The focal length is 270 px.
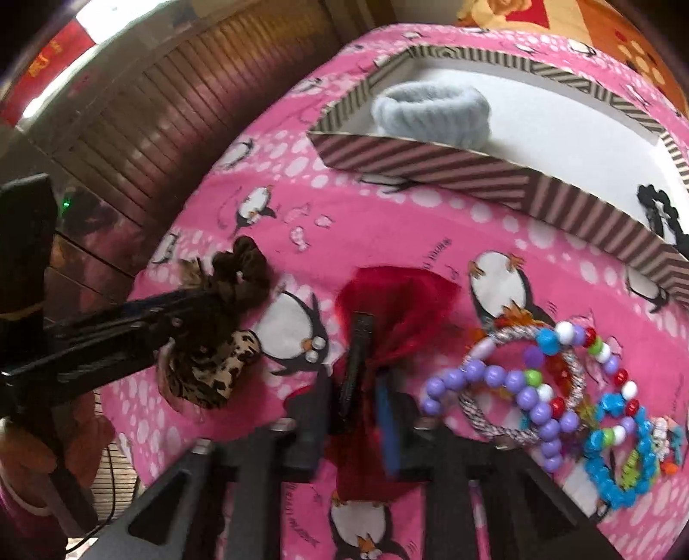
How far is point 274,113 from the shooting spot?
0.257m

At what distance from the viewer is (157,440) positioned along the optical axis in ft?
0.505

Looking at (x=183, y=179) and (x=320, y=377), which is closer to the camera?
(x=320, y=377)

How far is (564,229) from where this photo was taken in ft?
0.367

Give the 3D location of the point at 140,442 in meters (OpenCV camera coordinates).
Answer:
(-0.184, 0.122, 0.159)

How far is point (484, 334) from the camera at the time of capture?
11.5cm

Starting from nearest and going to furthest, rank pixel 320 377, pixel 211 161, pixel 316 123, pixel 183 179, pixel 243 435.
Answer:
pixel 320 377
pixel 243 435
pixel 316 123
pixel 183 179
pixel 211 161

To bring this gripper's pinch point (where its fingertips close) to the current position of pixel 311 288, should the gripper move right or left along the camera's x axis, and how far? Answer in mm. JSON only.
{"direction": "left", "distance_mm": 22}

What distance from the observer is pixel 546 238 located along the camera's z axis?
0.117 meters

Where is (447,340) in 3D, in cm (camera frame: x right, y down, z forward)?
(4.8, 1.7, 12.1)

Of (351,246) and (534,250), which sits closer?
(534,250)

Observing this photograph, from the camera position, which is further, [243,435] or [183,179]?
[183,179]

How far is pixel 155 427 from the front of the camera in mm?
159

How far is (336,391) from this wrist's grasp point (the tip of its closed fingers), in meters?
0.023

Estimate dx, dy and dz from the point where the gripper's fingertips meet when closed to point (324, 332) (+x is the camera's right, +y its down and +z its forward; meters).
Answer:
(-0.013, -0.022, 0.013)

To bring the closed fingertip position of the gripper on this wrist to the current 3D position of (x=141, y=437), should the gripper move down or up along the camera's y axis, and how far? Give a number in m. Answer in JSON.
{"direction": "down", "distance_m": 0.080}

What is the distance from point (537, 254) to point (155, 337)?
20.1 centimetres

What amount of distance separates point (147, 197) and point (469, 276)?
43.6 centimetres

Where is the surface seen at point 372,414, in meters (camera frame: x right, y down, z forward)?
(0.011, 0.045, 0.105)

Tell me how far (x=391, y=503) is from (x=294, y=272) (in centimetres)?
14.2

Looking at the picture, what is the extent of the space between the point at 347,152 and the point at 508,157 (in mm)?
116

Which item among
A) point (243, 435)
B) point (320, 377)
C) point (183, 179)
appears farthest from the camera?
point (183, 179)

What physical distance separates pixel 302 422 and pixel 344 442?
0.109 ft

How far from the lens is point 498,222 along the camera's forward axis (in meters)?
0.131

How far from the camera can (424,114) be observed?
0.124 metres

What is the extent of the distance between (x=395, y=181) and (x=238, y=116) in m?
0.398

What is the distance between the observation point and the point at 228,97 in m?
0.323
